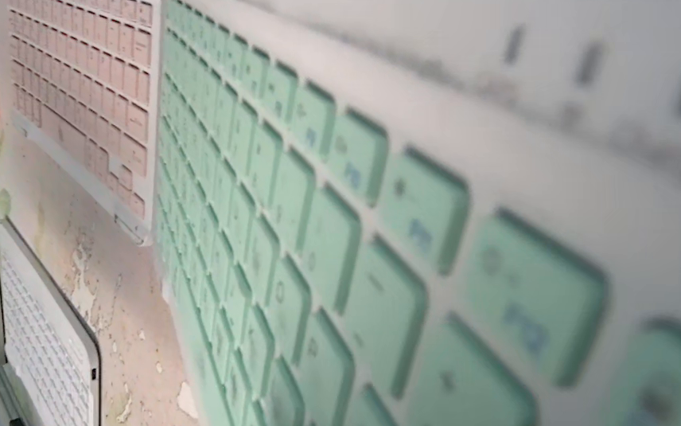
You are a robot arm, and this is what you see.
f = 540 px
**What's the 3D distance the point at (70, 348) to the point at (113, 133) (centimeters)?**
They're about 17.8 centimeters apart.

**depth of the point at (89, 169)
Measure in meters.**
Roughly 0.318 meters.

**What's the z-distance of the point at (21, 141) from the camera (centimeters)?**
The depth is 42.7 centimeters.

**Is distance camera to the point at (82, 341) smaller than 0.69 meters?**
Yes.

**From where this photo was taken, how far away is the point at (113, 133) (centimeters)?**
That's 28.5 centimeters.

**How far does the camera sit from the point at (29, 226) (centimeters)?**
It's roughly 44.5 centimeters from the lens.

